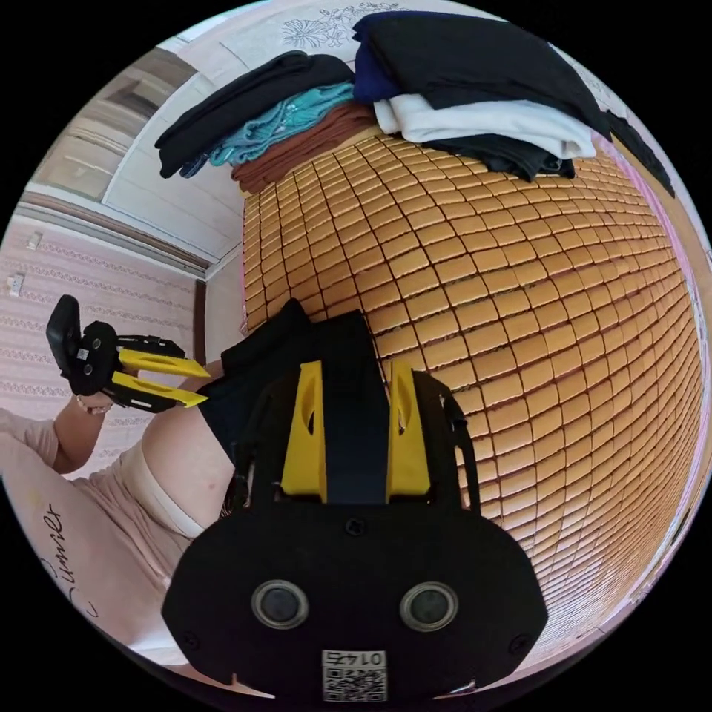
How far is point column 383, row 467 from me, looking through this camera? No need to be exact. Reply in plain English.
From the viewpoint of this photo, point column 383, row 467 is 210 mm away.

farther from camera: point column 204, row 478 than point column 218, row 231? Yes or no?
No

In terms of distance from the camera, does point column 285, row 256 exceed point column 384, row 231? Yes or no?
Yes

